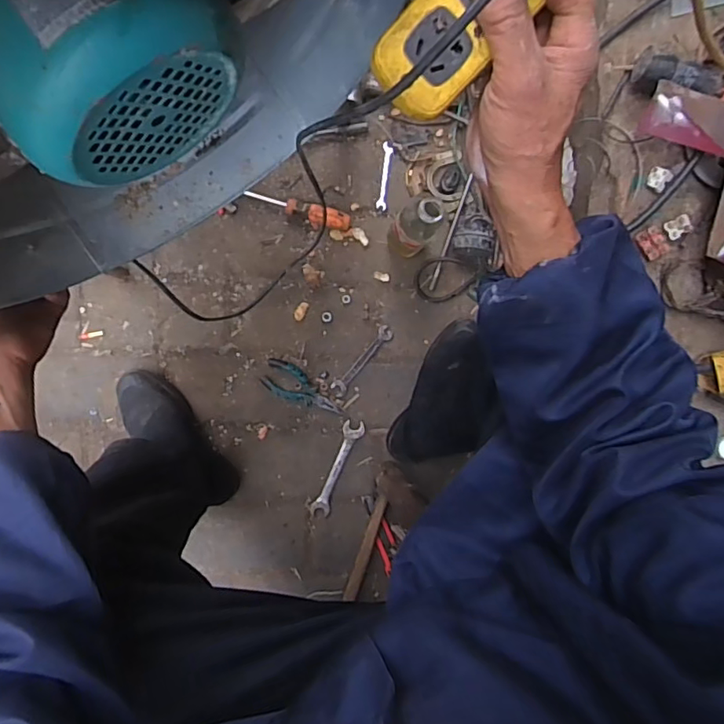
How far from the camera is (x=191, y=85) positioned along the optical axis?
0.30m

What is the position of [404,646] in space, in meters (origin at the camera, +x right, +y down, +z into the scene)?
(0.028, 0.185, 0.348)

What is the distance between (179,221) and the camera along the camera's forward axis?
0.50 metres

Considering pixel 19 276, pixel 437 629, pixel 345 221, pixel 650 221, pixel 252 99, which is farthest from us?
pixel 345 221

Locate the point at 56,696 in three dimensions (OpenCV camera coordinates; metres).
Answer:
(-0.191, 0.209, 0.336)

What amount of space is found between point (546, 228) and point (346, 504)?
702mm

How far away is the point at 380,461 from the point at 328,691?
58.3 centimetres

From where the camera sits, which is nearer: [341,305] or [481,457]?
[481,457]

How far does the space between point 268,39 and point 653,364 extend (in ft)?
1.32

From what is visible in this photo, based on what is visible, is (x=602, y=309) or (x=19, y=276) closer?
(x=602, y=309)

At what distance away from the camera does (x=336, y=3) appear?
408mm

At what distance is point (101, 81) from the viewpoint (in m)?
0.25

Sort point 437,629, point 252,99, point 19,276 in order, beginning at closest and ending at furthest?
point 437,629 < point 19,276 < point 252,99

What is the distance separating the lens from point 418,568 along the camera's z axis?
51.4 centimetres

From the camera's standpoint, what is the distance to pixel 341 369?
0.94 metres

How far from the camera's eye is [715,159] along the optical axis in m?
0.74

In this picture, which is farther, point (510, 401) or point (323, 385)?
point (323, 385)

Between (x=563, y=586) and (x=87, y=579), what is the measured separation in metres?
0.32

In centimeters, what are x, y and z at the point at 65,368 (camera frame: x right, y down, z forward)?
(-50.3, 1.1, 91.0)

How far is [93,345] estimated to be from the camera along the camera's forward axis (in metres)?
0.91

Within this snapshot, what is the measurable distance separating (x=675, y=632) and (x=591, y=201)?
2.412ft

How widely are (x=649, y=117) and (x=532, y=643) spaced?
0.70 metres

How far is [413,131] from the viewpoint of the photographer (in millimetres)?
927
